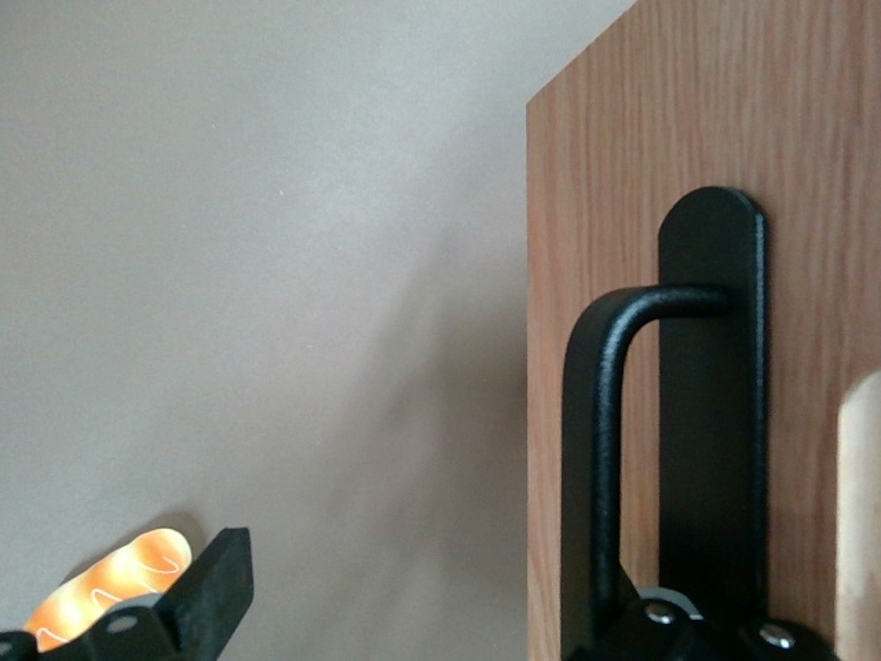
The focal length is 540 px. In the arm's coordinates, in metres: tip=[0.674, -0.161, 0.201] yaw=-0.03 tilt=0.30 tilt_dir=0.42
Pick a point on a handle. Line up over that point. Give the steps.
Handle: at (606, 455)
Going straight down, the gripper lands at: (345, 409)
Error right in the image ≈ 0.024 m
Error up in the image ≈ 0.033 m, ignoring height (the point only appears below the landing spot because of the viewpoint)
Image right, in the arm's axes = (cos(yaw), sin(yaw)) = (cos(-0.03), sin(-0.03)) = (1.000, -0.030)
Image up, in the arm's axes = (-sin(yaw), cos(yaw)) = (0.030, 1.000)
Move = error right × image right + error up × image up = 0.024 × (1.000, -0.030) + 0.033 × (0.030, 1.000) = (0.025, 0.032) m
Target = tip + move = (0.674, -0.161) + (0.025, 0.032) = (0.699, -0.129) m
Length of the move = √(0.025² + 0.032²) = 0.041 m
Lined up before moving (within 0.02 m)? 0.041 ≥ 0.02, so no
